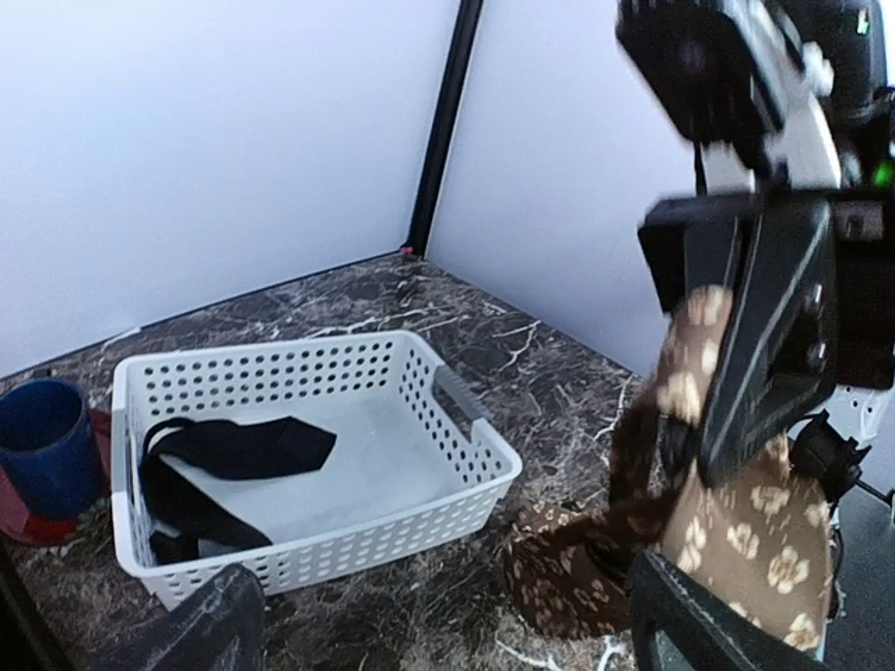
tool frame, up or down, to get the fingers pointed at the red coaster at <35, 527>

In the gripper frame, the vertical direction toward the red coaster at <35, 527> is down.

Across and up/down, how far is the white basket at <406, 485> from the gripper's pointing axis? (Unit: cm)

Move the gripper 3.0 cm left and 20.6 cm down.

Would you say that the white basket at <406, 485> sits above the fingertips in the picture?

Yes.

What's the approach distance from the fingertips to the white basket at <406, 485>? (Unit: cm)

About 26.7 cm along the axis.

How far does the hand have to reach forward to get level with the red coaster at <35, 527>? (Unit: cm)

That'd be 11.9 cm.

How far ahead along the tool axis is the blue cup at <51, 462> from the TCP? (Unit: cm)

13.1 cm ahead.

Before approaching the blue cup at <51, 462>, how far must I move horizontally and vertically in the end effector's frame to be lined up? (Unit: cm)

The sideways and vertical offset from the gripper's axis to the blue cup at <51, 462> is 27.0 cm left and 9.4 cm down.

